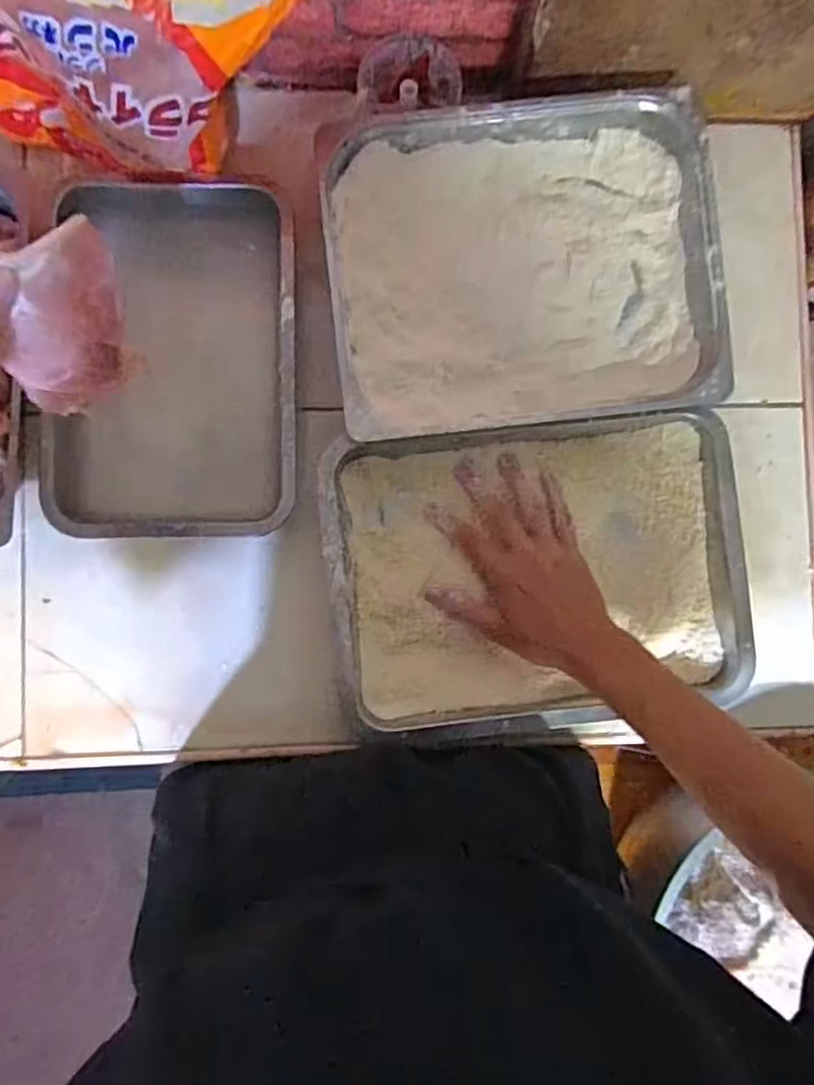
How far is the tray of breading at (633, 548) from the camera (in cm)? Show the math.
Opposite edges: (330, 592), (745, 550)
Real span ≈ 36.1 cm
Span in pixels = √((745 - 330)² + (592 - 550)²) = 417 px
Focal length ≈ 660 px
Depth = focal length · real span / span in pixels = 660 · 36.1 / 417 = 57.1 cm
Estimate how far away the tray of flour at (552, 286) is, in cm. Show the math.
Opposite edges: (327, 278), (719, 237)
Real span ≈ 33.2 cm
Span in pixels = √((719 - 327)² + (278 - 237)²) = 394 px
Depth = focal length · real span / span in pixels = 660 · 33.2 / 394 = 55.6 cm
